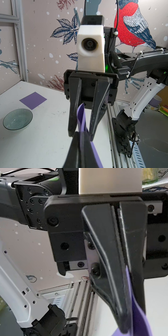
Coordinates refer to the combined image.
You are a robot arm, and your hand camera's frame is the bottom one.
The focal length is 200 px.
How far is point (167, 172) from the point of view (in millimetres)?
548

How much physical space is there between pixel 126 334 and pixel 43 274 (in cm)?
79.7

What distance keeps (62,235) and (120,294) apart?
7.7 cm

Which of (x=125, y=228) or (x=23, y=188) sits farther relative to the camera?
(x=23, y=188)

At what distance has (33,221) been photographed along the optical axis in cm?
28.7

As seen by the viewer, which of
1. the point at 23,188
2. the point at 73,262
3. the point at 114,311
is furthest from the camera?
the point at 23,188

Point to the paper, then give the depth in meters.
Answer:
(137, 335), 0.090 meters

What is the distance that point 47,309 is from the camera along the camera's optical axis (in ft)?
1.646

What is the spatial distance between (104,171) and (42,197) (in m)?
0.126

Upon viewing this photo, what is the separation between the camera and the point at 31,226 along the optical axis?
0.295m

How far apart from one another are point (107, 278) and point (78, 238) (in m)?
0.038

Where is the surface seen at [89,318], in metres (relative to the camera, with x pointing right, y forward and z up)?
(0.022, 0.666, -0.203)

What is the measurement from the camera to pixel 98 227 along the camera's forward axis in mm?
128

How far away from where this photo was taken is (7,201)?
304 mm

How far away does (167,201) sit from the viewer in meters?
0.154

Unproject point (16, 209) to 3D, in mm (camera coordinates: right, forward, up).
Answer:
(-84, 299, 52)

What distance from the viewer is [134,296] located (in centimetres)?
10.0
